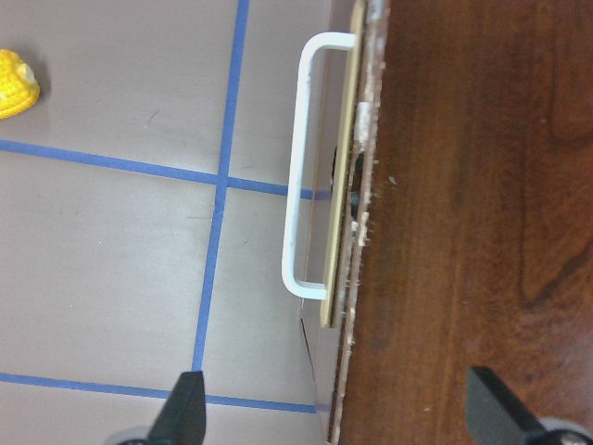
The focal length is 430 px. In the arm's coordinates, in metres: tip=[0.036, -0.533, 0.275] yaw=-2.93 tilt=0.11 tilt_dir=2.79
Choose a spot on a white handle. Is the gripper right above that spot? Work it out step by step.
White handle: pixel (332, 41)
Spot straight below the gripper: (301, 280)
Offset right in the image ≈ 0.021 m
Offset up in the image ≈ 0.146 m
Image right, in the arm's axes = (cos(yaw), sin(yaw)) = (cos(-2.93), sin(-2.93)) = (-0.978, -0.210)
Image up, in the arm's axes = (-sin(yaw), cos(yaw)) = (0.210, -0.978)
Move = offset right * image right + offset up * image up = 0.021 * (-0.978, -0.210) + 0.146 * (0.210, -0.978) = (0.010, -0.147) m
Target = tip + move = (0.036, -0.533) + (0.010, -0.147) = (0.046, -0.680) m
Distance to move = sqrt(0.010^2 + (-0.147)^2) = 0.147 m
Lined up (within 0.02 m)? 0.147 >= 0.02, so no
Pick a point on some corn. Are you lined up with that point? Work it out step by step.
Corn: pixel (19, 87)
Spot straight below the gripper: (301, 280)
Offset right in the image ≈ -0.219 m
Offset up in the image ≈ 0.141 m
Image right, in the arm's axes = (cos(yaw), sin(yaw)) = (cos(-2.93), sin(-2.93)) = (-0.978, -0.210)
Image up, in the arm's axes = (-sin(yaw), cos(yaw)) = (0.210, -0.978)
Move = offset right * image right + offset up * image up = -0.219 * (-0.978, -0.210) + 0.141 * (0.210, -0.978) = (0.244, -0.092) m
Target = tip + move = (0.036, -0.533) + (0.244, -0.092) = (0.280, -0.625) m
Distance to move = sqrt(0.244^2 + (-0.092)^2) = 0.261 m
Lined up (within 0.02 m)? 0.261 >= 0.02, so no
